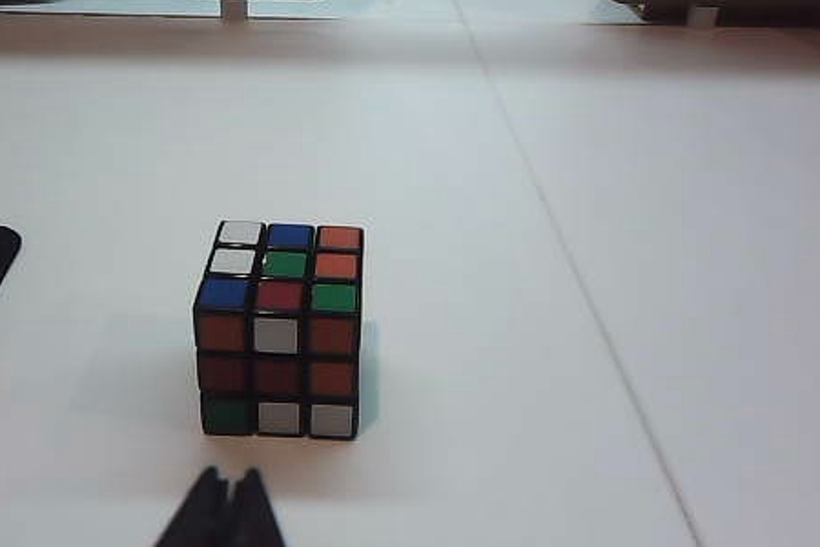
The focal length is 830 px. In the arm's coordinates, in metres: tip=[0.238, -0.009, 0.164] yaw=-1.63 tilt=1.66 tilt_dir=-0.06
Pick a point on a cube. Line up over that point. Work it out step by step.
Cube: pixel (279, 334)
Spot straight below the gripper: below the picture
Offset right in the picture: about -0.003 m
Offset up in the picture: about 0.159 m
Picture right, in the arm's axes = (cos(yaw), sin(yaw)) = (cos(-1.63), sin(-1.63)) = (-0.059, -0.998)
Picture up, in the arm's axes = (-sin(yaw), cos(yaw)) = (0.998, -0.059)
Move = offset right * picture right + offset up * picture up = -0.003 * (-0.059, -0.998) + 0.159 * (0.998, -0.059) = (0.159, -0.006) m
Target = tip + move = (0.238, -0.009) + (0.159, -0.006) = (0.397, -0.015) m
Length of the move = sqrt(0.159^2 + (-0.006)^2) = 0.159 m
Lined up already (within 0.02 m)? 0.159 >= 0.02, so no
